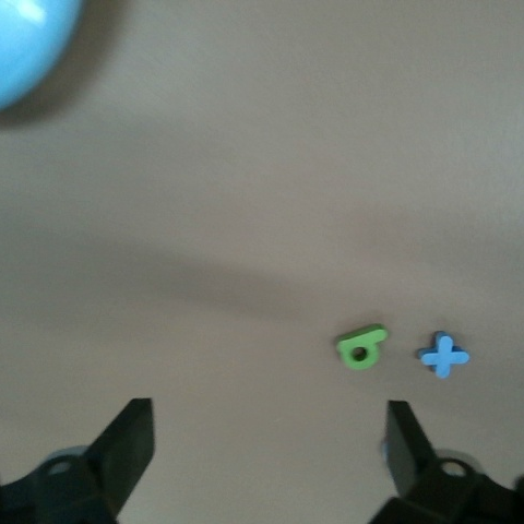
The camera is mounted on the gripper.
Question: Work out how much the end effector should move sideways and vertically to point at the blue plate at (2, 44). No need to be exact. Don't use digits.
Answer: sixteen centimetres left, eighteen centimetres up

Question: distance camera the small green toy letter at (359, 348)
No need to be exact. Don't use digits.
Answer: twenty-eight centimetres

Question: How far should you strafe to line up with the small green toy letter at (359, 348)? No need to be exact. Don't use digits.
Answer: five centimetres right

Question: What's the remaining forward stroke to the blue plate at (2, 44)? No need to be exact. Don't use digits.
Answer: ten centimetres

